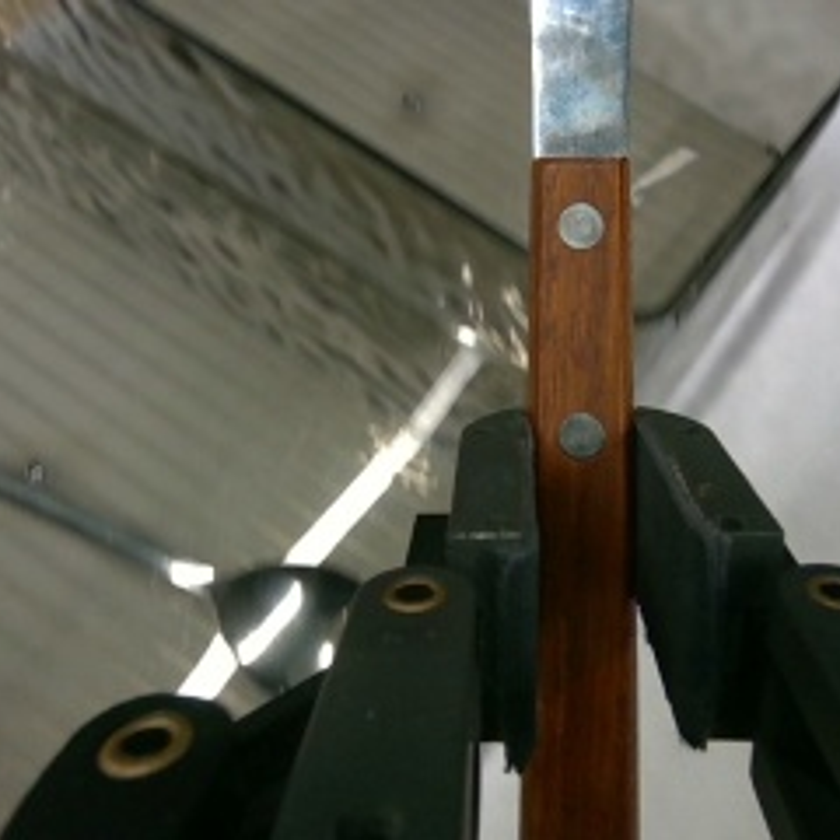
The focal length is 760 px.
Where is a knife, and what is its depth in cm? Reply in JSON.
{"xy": [582, 351], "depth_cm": 8.9}
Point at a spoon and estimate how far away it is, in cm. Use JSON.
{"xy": [250, 607], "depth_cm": 20.9}
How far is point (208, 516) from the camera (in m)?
0.220
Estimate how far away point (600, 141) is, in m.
0.089
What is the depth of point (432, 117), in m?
0.284
